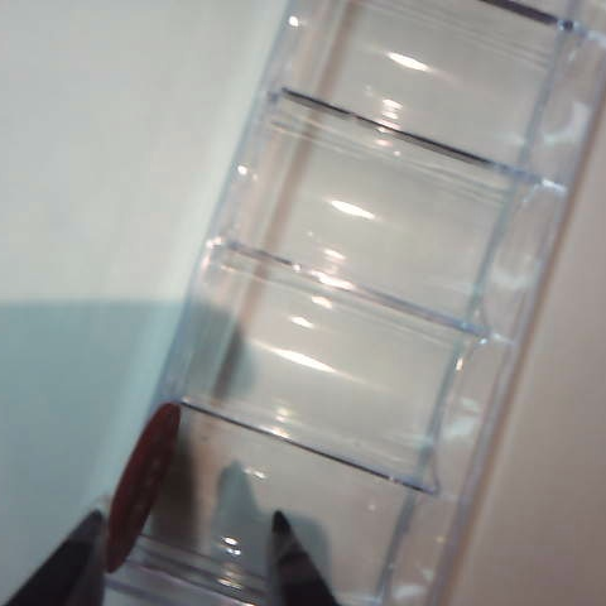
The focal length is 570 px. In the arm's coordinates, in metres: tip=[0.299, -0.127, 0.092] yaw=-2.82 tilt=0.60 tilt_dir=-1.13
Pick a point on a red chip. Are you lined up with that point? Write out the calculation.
Red chip: pixel (145, 470)
Going straight down, the gripper lands at: (223, 466)
Error right in the picture: about -0.013 m
Error up in the picture: about 0.004 m
Picture right, in the arm's axes = (cos(yaw), sin(yaw)) = (cos(-2.82), sin(-2.82)) = (-0.949, -0.316)
Picture up, in the arm's axes = (-sin(yaw), cos(yaw)) = (0.316, -0.949)
Move = error right * picture right + error up * picture up = -0.013 * (-0.949, -0.316) + 0.004 * (0.316, -0.949) = (0.014, 0.000) m
Goal = tip + move = (0.299, -0.127) + (0.014, 0.000) = (0.313, -0.127) m
Distance to move = sqrt(0.014^2 + 0.000^2) = 0.014 m
Lined up (within 0.02 m)? 0.014 < 0.02, so yes
